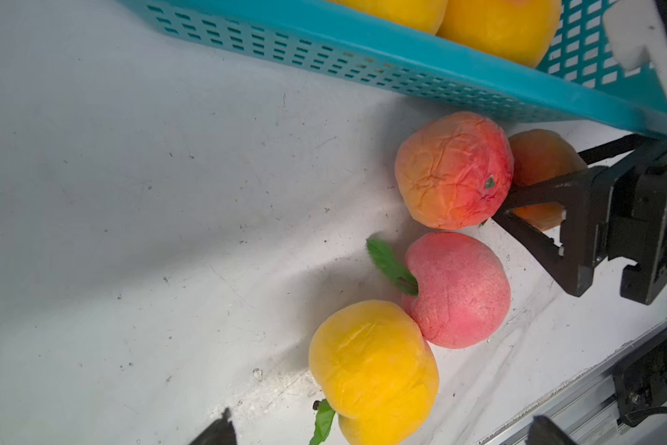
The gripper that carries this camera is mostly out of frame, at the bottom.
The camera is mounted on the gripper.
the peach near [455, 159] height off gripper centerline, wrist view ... Up 0.052 m
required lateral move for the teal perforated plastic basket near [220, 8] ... Left
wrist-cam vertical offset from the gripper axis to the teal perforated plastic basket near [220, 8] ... Up 0.108 m
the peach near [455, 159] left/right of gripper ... Right
